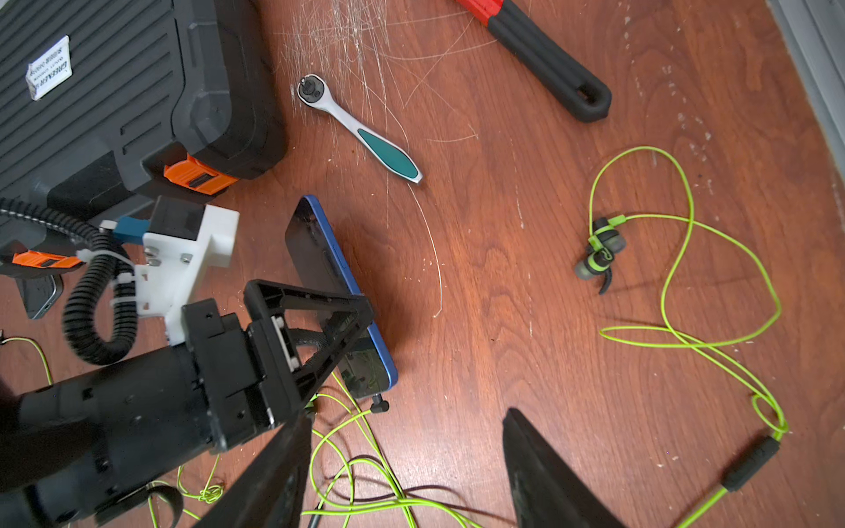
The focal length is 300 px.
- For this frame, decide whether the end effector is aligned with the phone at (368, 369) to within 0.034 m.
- No.
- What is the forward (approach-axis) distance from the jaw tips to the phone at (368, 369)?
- Roughly 10 cm.
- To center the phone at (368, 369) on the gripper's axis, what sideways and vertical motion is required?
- Left by 3 cm, down by 8 cm.
